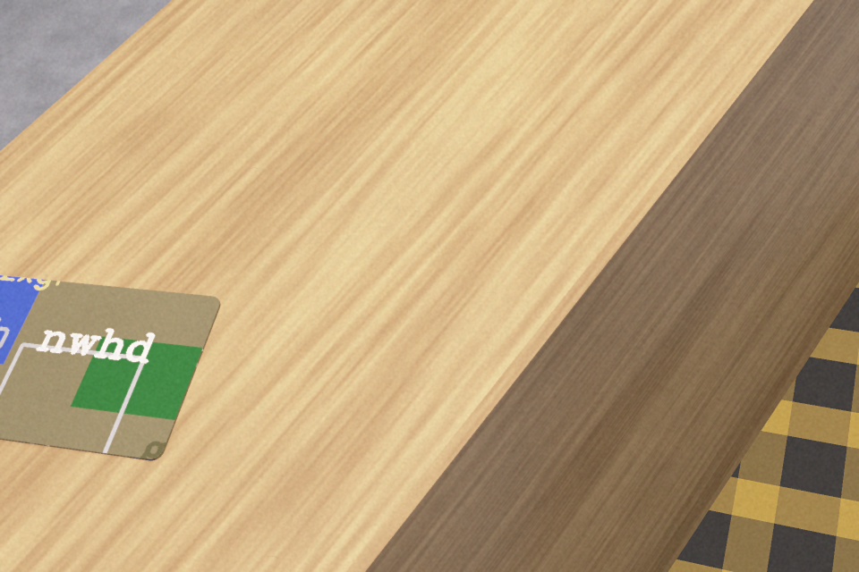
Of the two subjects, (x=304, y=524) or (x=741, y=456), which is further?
(x=741, y=456)

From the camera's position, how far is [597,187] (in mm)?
342

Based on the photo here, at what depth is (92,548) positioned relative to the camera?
29.9 centimetres

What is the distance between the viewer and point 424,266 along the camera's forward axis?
13.19 inches

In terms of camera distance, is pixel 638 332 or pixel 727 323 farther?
pixel 727 323

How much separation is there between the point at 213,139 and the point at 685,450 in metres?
0.248

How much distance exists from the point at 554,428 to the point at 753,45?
137 millimetres

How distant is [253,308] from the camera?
336 mm

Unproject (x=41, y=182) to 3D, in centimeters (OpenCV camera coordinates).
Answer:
(-12.8, -3.4, 38.1)

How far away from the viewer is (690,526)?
577mm

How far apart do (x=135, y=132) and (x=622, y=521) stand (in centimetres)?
24.2

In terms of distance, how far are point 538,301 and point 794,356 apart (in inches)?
12.78

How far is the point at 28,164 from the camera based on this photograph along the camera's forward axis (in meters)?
0.388

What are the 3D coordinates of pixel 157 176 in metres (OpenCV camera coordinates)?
(-0.089, -0.036, 0.374)

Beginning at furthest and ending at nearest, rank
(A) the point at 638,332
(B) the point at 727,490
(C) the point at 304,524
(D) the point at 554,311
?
(B) the point at 727,490 → (A) the point at 638,332 → (D) the point at 554,311 → (C) the point at 304,524

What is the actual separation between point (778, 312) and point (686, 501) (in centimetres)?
9.9

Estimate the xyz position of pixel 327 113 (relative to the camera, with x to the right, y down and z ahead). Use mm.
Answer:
(-34, -57, 378)

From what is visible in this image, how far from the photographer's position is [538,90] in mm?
369

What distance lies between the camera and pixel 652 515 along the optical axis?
1.645 ft

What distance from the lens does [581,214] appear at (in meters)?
0.337

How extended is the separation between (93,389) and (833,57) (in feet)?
0.927

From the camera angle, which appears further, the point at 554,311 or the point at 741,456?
the point at 741,456

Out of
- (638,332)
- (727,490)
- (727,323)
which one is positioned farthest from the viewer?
(727,490)
